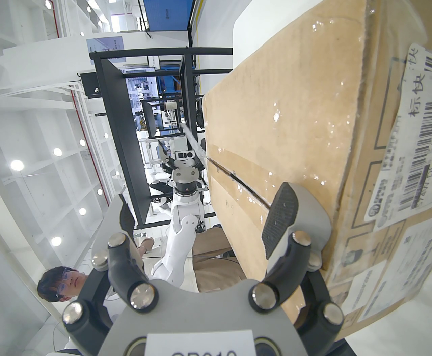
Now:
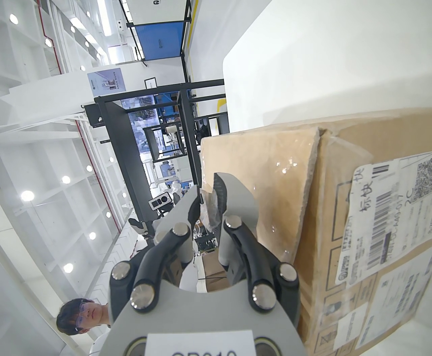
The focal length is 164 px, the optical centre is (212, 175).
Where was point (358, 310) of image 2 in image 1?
[375, 269]
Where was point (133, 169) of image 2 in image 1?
[127, 141]
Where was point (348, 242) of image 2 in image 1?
[390, 158]
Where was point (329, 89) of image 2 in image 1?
hidden
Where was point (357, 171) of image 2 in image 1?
[412, 49]
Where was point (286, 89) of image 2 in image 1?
hidden
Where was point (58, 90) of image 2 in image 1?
[54, 56]
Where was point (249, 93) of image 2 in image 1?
hidden
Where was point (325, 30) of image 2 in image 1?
out of view
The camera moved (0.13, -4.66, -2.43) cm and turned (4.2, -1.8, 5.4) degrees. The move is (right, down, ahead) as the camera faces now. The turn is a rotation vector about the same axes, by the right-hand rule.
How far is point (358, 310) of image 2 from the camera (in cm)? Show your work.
Match in image 1: (375, 269)
Lens distortion: too large to triangulate
Estimated depth ≈ 11.3 cm
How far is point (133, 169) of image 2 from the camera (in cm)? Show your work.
Match in image 1: (127, 141)
Lens distortion: small
Corrected for the turn = (127, 141) rotated by (-4.2, 1.8, -5.4) degrees = (132, 161)
Parallax in y = 161 - 169 = -8 px, too small to triangulate
Estimated depth ≈ 77.9 cm
